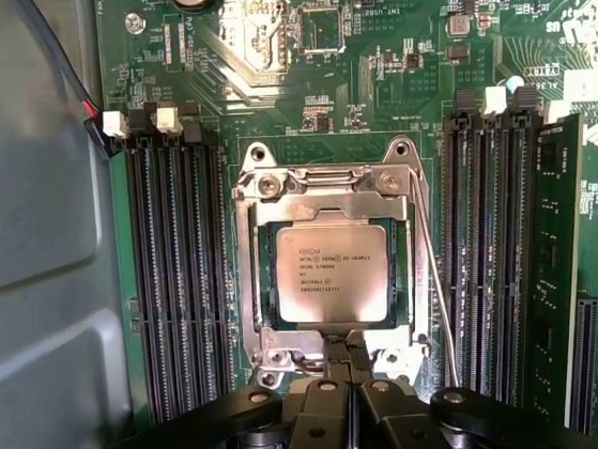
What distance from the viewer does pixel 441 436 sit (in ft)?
0.266

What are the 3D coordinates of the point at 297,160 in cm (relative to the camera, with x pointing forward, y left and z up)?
(16.6, 0.0, 2.5)

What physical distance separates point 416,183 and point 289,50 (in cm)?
7.0

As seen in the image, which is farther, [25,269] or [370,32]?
[370,32]

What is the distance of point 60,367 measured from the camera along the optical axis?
0.149m

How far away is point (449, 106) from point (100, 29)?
5.52 inches

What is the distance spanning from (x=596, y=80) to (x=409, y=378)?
134 millimetres

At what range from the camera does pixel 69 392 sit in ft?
0.504

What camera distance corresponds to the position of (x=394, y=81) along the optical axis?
0.159 metres

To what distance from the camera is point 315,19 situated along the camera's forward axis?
160 millimetres

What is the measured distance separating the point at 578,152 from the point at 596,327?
3.14 inches

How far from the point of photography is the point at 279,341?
0.551 ft

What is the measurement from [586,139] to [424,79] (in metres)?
0.065

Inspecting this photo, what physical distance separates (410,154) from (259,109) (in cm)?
6.1

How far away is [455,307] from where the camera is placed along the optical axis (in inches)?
6.45

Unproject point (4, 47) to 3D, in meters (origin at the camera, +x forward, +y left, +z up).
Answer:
(0.127, 0.087, 0.053)

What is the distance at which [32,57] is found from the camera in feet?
0.453

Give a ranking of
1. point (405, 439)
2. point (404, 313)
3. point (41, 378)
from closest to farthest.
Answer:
point (405, 439) < point (41, 378) < point (404, 313)

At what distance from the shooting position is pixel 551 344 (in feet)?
0.469

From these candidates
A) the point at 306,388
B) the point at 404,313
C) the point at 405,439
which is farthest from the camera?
the point at 404,313

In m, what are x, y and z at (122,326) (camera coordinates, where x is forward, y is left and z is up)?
(0.182, 0.076, -0.044)

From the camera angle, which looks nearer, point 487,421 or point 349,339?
point 487,421

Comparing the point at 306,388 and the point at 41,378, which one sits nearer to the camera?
the point at 306,388
